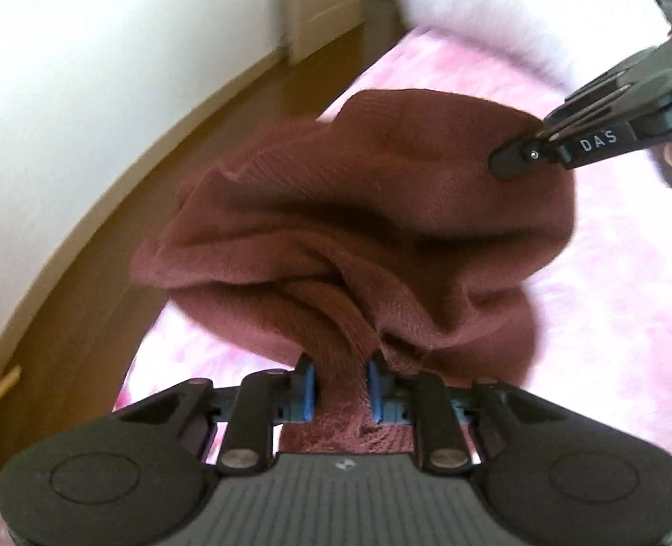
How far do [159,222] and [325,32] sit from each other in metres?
1.312

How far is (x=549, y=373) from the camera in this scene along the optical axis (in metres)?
0.216

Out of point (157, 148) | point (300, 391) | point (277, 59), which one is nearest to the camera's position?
point (300, 391)

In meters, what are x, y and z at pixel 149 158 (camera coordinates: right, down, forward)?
(-0.618, -0.379, 1.025)

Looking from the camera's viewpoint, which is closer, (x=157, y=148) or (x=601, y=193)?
(x=601, y=193)

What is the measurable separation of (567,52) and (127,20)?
1.098 m

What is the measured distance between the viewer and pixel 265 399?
3.40 inches

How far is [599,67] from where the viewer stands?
1.433 ft

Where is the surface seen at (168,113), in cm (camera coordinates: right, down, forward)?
(-57.0, -54.1, 103.1)

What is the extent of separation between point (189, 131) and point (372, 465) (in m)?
1.320

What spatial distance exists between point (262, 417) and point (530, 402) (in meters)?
0.067

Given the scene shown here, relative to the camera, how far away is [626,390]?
0.209 metres

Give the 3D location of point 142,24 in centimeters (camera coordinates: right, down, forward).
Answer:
(-58.3, -74.2, 75.0)

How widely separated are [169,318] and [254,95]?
1275 millimetres

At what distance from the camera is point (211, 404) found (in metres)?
0.089

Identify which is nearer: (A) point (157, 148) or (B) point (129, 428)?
(B) point (129, 428)

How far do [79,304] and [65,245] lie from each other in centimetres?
18.4

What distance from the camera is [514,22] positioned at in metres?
0.452

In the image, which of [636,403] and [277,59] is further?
[277,59]

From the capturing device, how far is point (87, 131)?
0.766m

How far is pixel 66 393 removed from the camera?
678 millimetres

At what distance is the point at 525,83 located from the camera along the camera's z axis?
45.8 centimetres

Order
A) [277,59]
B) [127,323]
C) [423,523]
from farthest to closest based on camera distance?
1. [277,59]
2. [127,323]
3. [423,523]
